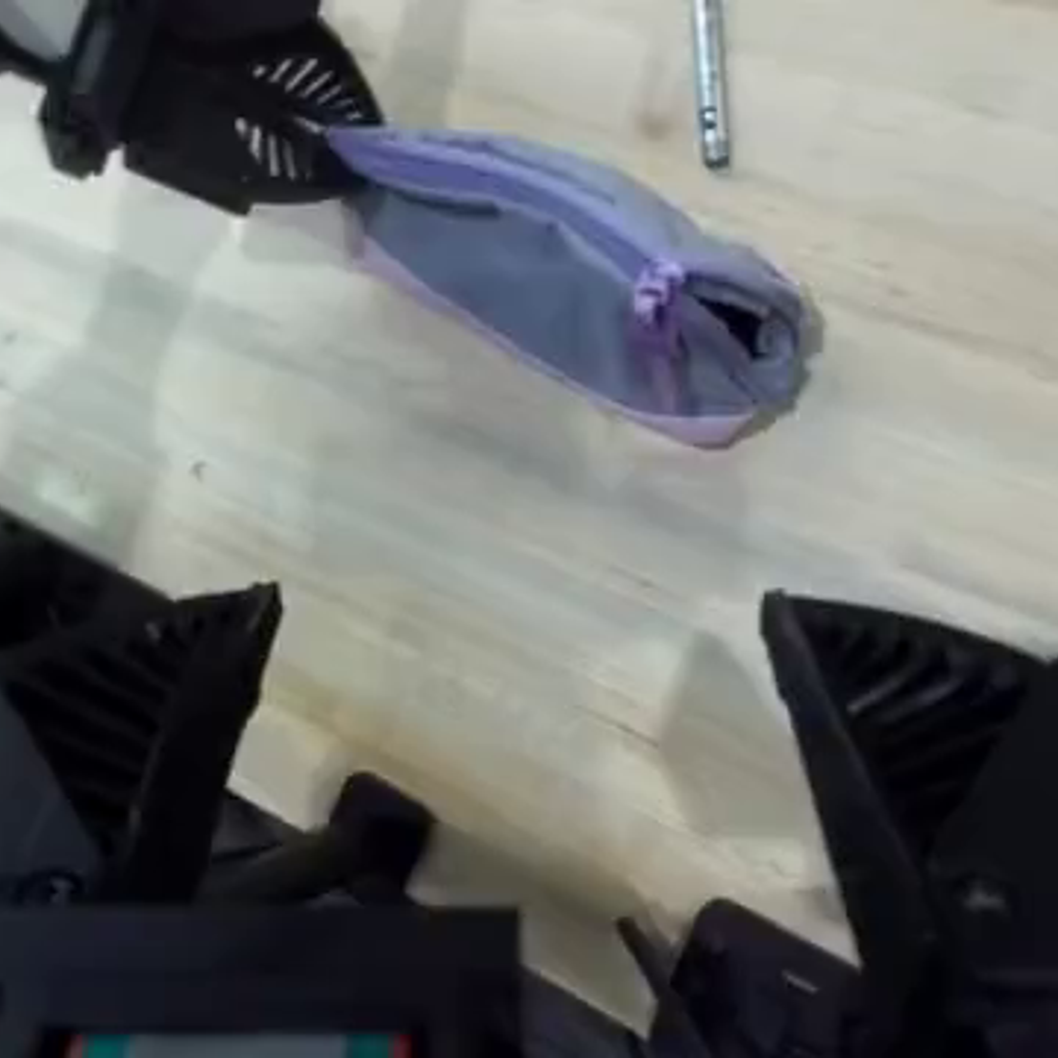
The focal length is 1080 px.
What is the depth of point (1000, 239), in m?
0.428
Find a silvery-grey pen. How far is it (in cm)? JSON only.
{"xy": [712, 116], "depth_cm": 46.3}
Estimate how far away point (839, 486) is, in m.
0.443
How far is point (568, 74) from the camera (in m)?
0.498
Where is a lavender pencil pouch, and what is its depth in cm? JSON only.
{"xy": [648, 310], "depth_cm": 38.0}
